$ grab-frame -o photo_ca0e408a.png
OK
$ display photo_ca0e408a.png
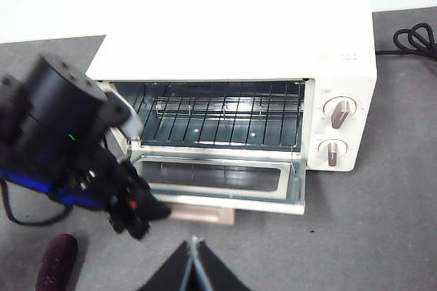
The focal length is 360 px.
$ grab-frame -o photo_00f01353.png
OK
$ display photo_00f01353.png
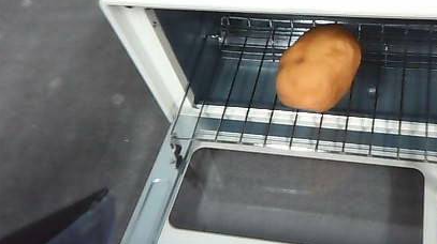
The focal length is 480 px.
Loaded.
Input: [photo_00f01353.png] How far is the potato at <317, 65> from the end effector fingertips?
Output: 27.6 cm
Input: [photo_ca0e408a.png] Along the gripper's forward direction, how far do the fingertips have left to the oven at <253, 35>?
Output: 38.9 cm
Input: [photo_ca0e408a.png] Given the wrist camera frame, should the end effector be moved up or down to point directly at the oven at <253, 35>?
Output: Up
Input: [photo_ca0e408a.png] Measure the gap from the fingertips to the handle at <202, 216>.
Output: 39.6 cm
